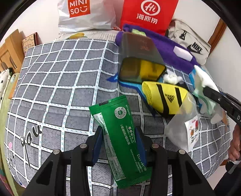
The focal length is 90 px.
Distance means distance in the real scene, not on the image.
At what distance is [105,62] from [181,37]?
0.439 m

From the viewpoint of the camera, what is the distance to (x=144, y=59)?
0.129 m

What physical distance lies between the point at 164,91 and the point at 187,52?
1.023 ft

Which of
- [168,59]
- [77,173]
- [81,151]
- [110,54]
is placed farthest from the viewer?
[168,59]

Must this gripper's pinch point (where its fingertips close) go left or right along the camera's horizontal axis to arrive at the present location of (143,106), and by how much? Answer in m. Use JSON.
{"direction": "right", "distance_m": 0.043}

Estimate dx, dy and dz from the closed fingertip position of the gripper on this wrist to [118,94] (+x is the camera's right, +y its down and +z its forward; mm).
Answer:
(0, -52, 28)

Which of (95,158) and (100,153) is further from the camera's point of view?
(100,153)

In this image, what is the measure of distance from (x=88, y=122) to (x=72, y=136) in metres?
0.032

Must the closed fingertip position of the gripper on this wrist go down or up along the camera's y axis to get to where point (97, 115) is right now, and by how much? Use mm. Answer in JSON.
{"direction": "up", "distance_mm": 22}

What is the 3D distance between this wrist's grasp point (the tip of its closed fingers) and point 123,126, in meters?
0.018

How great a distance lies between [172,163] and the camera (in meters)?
0.062

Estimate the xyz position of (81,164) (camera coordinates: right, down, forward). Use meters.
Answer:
(-0.027, 0.044, 0.054)

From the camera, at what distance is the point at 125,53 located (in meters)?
0.131

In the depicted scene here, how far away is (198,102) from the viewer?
7.90 inches

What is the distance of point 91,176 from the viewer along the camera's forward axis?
9.7 centimetres

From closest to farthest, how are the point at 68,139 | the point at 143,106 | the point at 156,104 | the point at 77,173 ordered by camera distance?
1. the point at 77,173
2. the point at 68,139
3. the point at 156,104
4. the point at 143,106

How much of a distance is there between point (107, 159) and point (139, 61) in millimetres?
152

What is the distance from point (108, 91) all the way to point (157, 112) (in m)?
0.095

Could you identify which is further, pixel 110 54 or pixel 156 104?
pixel 110 54

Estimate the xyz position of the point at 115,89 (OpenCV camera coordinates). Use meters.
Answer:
(-0.005, -0.027, 0.163)

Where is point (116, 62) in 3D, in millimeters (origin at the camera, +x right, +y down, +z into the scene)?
(-6, -98, 199)

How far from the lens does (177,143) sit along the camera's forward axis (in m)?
0.126

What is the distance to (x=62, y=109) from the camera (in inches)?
5.18

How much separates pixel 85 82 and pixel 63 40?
185 mm

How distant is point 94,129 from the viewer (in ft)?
0.408

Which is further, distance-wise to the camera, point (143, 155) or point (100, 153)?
point (100, 153)

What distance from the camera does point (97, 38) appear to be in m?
0.250
